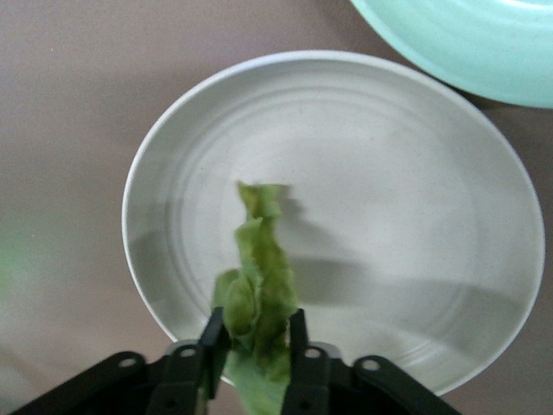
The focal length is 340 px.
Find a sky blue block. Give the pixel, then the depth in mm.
I'd need a view that shows the sky blue block, and this one doesn't.
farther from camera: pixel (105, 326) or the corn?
This photo doesn't show any corn.
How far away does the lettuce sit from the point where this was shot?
Approximately 141 mm.
